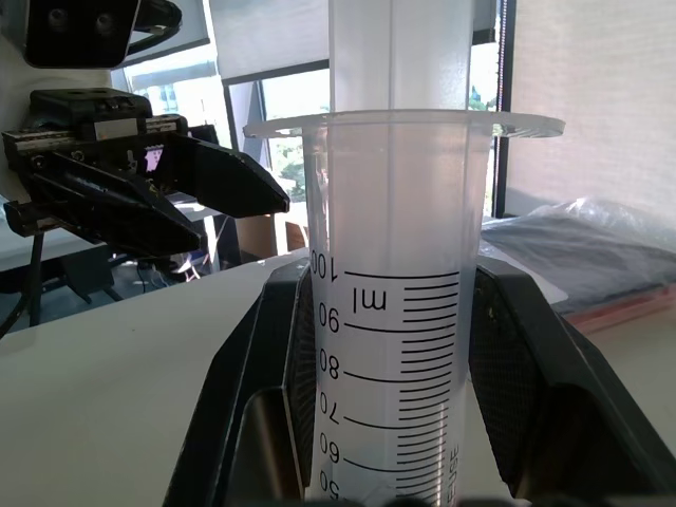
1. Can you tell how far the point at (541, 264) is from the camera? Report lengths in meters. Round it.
0.44 m
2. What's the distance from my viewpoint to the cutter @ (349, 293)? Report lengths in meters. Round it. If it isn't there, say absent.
absent
